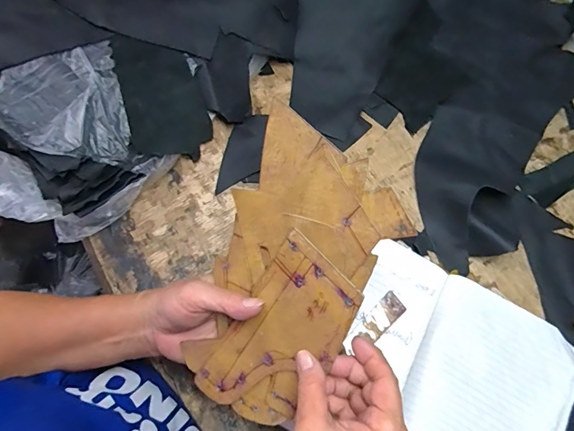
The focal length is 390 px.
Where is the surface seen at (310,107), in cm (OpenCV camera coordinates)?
(2.7, -12.6, 46.0)

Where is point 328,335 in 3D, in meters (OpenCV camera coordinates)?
(0.030, 0.086, 0.281)

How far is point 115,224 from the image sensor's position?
407mm

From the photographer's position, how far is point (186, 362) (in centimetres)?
30.4

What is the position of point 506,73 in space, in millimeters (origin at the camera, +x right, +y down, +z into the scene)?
(271, -174, 484)

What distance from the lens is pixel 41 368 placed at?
0.30 m

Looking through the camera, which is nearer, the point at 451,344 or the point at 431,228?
the point at 451,344

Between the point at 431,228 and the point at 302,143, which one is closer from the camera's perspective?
the point at 302,143

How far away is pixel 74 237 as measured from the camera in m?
0.39

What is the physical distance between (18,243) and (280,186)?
1117 mm

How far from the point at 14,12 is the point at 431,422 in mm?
557

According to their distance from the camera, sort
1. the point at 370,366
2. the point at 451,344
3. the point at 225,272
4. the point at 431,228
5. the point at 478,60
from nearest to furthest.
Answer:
the point at 370,366 < the point at 225,272 < the point at 451,344 < the point at 431,228 < the point at 478,60

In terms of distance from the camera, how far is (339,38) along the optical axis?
464mm

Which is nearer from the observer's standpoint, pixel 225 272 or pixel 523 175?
pixel 225 272

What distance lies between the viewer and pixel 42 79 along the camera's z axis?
0.39 m

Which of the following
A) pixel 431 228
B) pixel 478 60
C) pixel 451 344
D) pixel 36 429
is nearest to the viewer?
pixel 36 429

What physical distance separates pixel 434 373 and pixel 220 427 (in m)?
0.20

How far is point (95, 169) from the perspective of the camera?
0.39 m

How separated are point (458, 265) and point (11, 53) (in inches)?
19.60

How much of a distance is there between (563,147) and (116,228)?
511 mm

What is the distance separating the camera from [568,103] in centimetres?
47.6

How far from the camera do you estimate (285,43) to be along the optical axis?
0.46m

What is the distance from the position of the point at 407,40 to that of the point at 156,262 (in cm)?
38.6
